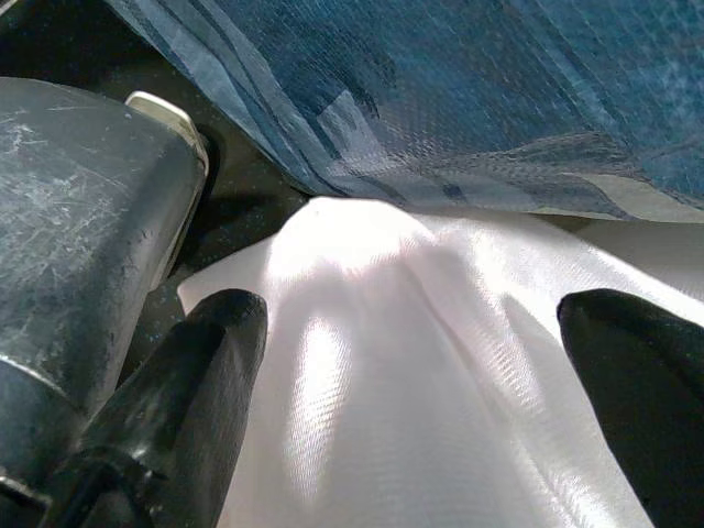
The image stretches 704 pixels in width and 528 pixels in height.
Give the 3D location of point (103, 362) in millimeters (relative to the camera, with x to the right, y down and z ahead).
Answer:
(-45, 19, 81)

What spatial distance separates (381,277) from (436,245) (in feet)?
0.105

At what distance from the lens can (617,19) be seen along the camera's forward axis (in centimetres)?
8.4

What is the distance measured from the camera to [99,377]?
0.256 feet

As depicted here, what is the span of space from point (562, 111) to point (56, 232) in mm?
113

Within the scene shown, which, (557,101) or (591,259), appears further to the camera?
(591,259)

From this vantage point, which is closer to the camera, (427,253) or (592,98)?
(592,98)

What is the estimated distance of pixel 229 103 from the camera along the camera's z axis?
0.299 m

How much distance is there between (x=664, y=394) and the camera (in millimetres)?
71

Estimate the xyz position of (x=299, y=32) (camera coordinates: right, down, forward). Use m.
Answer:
(-0.018, -0.075, 0.148)

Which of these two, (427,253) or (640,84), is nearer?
(640,84)

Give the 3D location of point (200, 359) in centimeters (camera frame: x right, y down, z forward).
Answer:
(-2.3, 1.5, 6.7)

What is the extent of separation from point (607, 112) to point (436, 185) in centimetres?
9.7

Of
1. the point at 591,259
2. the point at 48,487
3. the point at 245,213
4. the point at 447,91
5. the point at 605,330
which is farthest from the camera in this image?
the point at 245,213

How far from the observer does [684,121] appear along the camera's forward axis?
0.093 metres

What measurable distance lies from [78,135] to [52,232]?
0.127 ft

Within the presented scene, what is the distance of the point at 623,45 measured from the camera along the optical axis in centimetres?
8.7

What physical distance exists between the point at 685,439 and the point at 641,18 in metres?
0.073

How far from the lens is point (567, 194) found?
158 millimetres

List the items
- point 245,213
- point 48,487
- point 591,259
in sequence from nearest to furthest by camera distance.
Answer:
1. point 48,487
2. point 591,259
3. point 245,213

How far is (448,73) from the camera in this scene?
0.120 m

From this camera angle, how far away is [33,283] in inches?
2.94

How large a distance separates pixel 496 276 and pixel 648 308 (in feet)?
0.395
